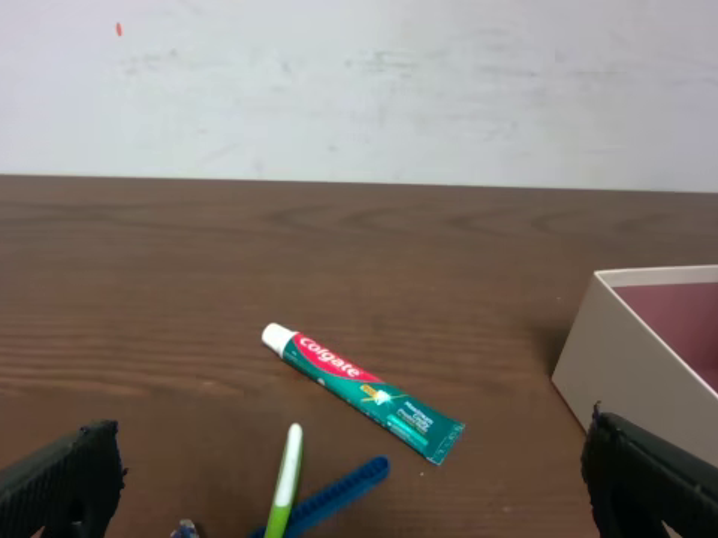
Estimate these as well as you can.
the surface at <631, 338> vs the surface at <590, 259> closest ... surface at <631, 338>
